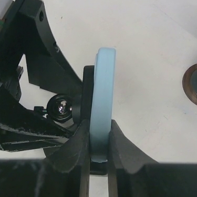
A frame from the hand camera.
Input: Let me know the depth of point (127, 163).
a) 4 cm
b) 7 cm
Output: b) 7 cm
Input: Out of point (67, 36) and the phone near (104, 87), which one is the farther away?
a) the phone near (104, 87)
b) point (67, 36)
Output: b) point (67, 36)
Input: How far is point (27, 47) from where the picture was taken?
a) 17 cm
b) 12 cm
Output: a) 17 cm
